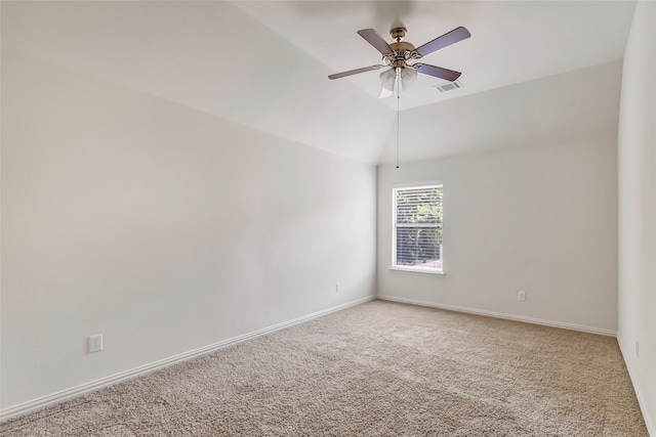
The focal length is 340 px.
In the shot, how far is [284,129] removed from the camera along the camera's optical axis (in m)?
3.97

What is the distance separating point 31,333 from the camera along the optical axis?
7.35ft

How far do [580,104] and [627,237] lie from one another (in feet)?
5.32

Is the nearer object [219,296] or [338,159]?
[219,296]

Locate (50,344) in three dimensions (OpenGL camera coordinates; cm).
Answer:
(-191, -87, -232)

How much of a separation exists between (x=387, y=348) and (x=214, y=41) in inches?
127

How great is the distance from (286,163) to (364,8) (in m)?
1.99

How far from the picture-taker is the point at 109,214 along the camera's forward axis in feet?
8.59

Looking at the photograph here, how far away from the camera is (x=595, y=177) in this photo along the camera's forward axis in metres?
3.94

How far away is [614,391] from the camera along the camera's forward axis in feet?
8.34

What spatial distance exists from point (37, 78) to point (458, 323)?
4.71 metres

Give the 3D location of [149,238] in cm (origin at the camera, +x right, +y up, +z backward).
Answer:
(-152, -17, -286)

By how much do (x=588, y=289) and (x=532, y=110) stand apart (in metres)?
2.21

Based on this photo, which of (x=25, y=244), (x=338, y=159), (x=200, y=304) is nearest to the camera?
(x=25, y=244)

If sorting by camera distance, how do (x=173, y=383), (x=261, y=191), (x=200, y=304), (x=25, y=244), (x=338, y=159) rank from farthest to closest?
(x=338, y=159), (x=261, y=191), (x=200, y=304), (x=173, y=383), (x=25, y=244)

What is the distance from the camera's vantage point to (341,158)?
5.01 meters

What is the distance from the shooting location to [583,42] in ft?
9.64

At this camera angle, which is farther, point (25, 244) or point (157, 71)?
point (157, 71)

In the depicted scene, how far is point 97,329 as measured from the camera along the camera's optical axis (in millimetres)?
2551

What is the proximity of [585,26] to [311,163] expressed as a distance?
9.87ft

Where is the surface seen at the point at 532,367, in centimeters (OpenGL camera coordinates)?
(179, -131, -296)

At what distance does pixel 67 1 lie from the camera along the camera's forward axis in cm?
211
